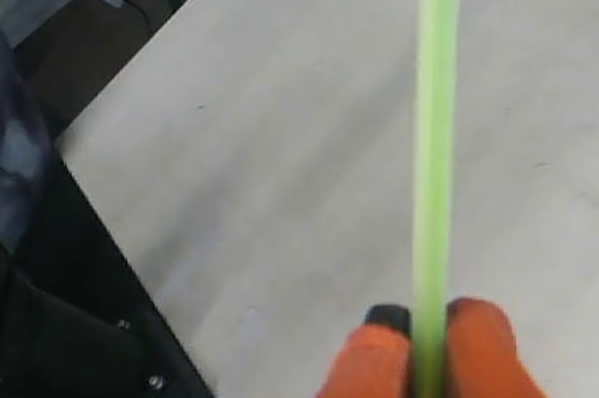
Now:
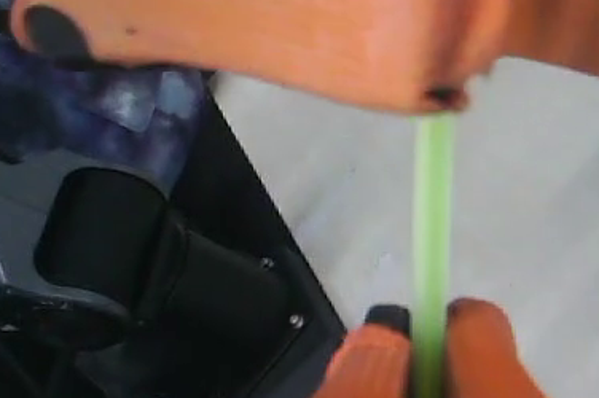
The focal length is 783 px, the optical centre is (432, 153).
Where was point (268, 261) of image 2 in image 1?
[124, 323]
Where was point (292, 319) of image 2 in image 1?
[151, 380]
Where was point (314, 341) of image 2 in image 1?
out of view
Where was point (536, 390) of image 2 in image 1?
on the gripper
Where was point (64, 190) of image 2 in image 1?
out of view
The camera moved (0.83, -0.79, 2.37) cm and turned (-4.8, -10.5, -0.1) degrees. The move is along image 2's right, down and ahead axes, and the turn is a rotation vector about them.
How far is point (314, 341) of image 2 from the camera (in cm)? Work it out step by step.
Same point in image 1: out of view, so can't triangulate
Estimated depth ~ 47.9 cm
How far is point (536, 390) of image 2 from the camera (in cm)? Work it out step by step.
Same point in image 1: it moves with the camera, so can't triangulate
Estimated depth ~ 8.9 cm
